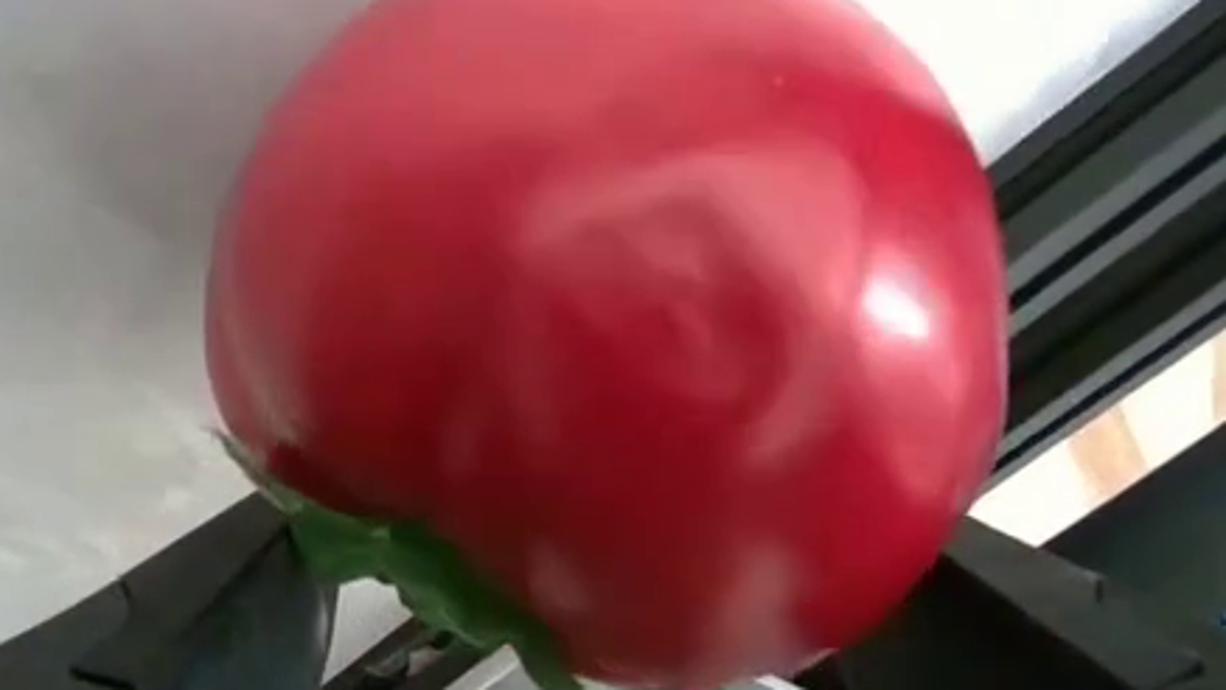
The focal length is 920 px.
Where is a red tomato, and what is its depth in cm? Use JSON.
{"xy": [607, 304], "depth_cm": 6.2}
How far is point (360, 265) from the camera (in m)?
0.07
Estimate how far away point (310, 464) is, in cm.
7.5
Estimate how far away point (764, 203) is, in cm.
6.1
